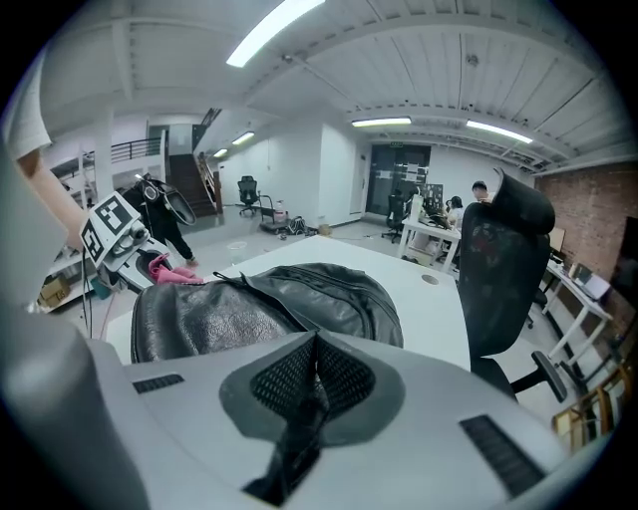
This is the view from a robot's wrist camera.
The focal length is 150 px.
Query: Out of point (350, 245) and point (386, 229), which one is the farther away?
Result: Point (386, 229).
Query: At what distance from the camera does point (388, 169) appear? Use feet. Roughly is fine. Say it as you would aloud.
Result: Thirteen feet.
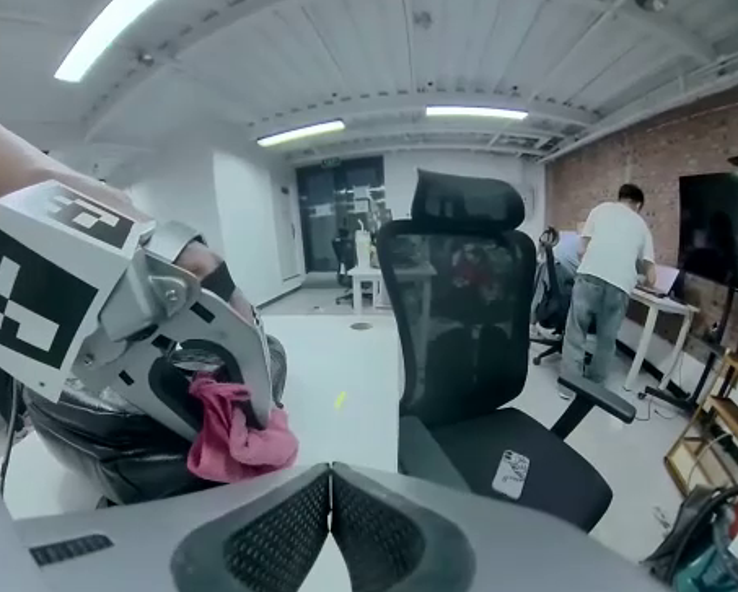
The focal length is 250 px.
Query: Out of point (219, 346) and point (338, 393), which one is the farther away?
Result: Point (338, 393).
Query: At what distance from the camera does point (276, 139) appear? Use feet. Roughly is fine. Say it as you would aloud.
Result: Ten feet.
